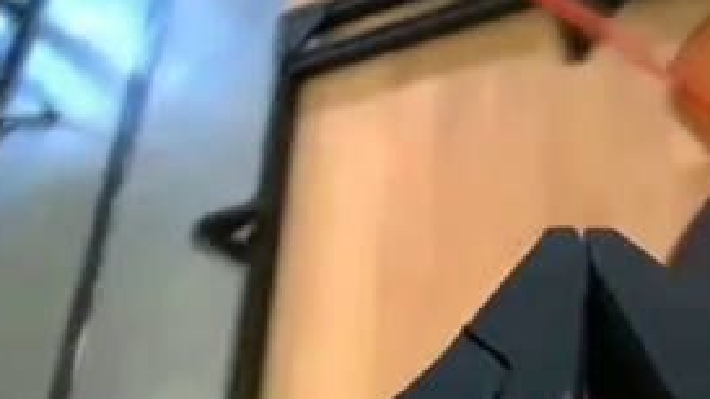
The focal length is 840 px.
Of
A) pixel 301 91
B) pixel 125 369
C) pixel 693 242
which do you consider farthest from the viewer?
pixel 125 369

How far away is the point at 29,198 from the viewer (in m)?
2.77

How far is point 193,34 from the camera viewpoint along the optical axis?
277.0 cm

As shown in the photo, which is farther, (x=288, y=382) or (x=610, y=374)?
(x=288, y=382)

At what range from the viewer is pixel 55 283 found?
248.9 centimetres

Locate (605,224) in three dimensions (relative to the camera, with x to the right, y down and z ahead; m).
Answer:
(0.182, 0.019, 0.596)

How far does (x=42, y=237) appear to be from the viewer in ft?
8.62

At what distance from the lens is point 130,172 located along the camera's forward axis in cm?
256.3

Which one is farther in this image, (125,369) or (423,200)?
(125,369)

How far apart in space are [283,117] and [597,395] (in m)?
0.76

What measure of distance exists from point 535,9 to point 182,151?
6.130ft

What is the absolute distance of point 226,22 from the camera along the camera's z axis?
2.71m

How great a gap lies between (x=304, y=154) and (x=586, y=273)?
2.394ft

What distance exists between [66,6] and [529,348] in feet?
11.38

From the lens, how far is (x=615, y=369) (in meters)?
0.08

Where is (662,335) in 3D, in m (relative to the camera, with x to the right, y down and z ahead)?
(0.027, 0.012, 0.073)

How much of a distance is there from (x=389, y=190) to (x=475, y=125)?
0.09 meters

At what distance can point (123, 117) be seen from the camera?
8.952ft

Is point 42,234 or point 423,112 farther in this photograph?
point 42,234

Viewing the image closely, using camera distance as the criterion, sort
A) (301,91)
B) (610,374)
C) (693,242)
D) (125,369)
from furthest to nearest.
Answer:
(125,369)
(301,91)
(693,242)
(610,374)

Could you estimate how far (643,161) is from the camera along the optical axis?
0.60 metres

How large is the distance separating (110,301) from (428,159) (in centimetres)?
176.2

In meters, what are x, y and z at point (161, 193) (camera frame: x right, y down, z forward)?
(-0.514, -0.024, 2.441)
